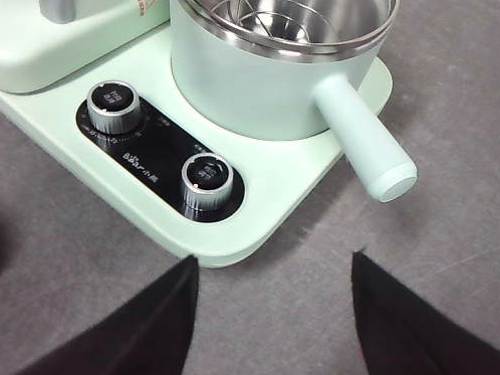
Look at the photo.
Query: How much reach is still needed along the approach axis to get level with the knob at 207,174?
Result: Looks like 16.0 cm.
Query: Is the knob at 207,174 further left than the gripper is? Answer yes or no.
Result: Yes.
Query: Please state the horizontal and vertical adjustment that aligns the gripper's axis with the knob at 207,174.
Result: You'd move 4.3 cm to the left and 4.0 cm down.
